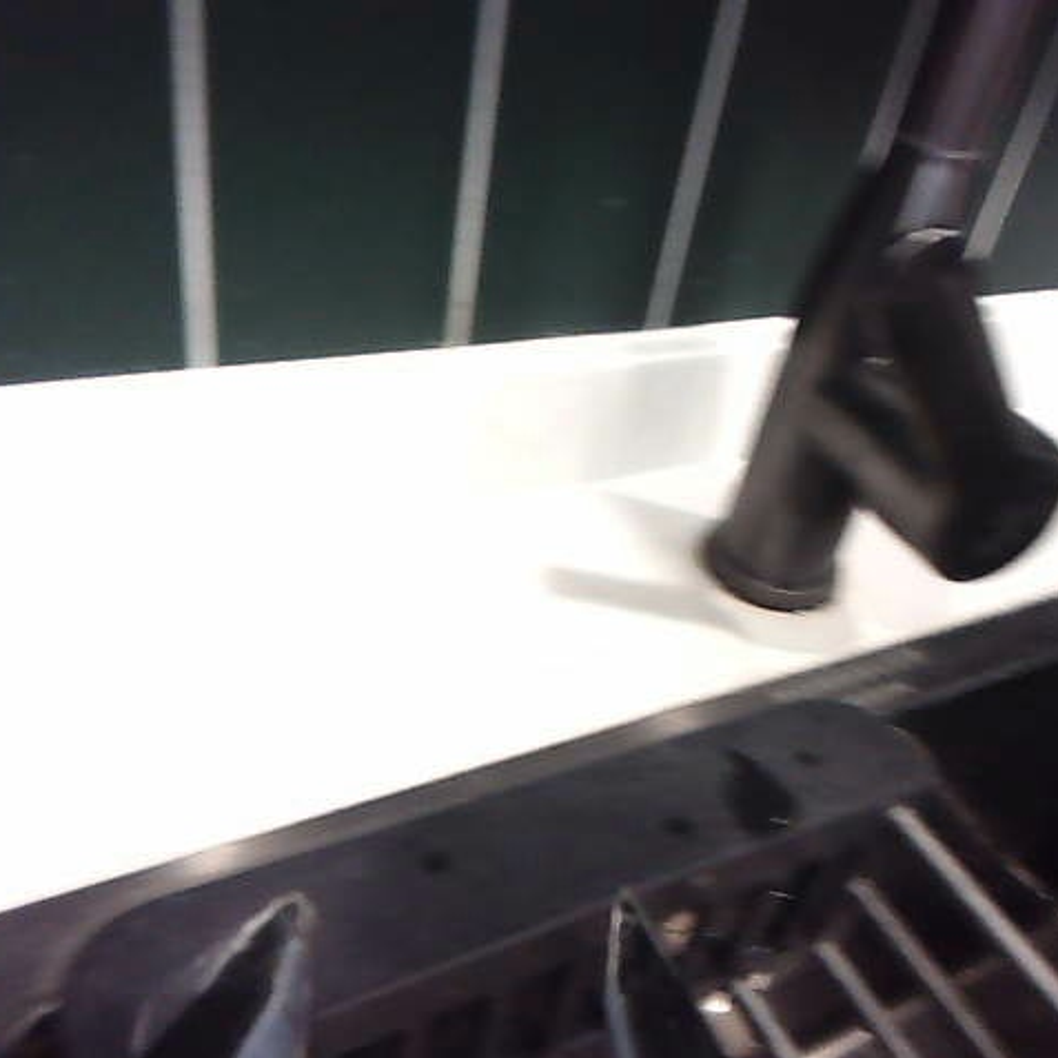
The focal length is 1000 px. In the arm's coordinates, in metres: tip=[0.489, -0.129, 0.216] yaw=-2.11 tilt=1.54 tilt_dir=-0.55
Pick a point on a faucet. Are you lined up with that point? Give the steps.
Faucet: at (970, 482)
Spot straight below the gripper: below the picture
Offset right in the picture ≈ 0.106 m
Offset up in the picture ≈ 0.145 m
Picture right, in the arm's axes = (cos(yaw), sin(yaw)) = (cos(-2.11), sin(-2.11)) = (-0.513, -0.858)
Picture up, in the arm's axes = (-sin(yaw), cos(yaw)) = (0.858, -0.513)
Move = offset right * picture right + offset up * picture up = 0.106 * (-0.513, -0.858) + 0.145 * (0.858, -0.513) = (0.070, -0.165) m
Goal = tip + move = (0.489, -0.129) + (0.070, -0.165) = (0.559, -0.294) m
Distance to move = sqrt(0.070^2 + (-0.165)^2) = 0.179 m
Lined up (within 0.02 m)? 0.179 >= 0.02, so no
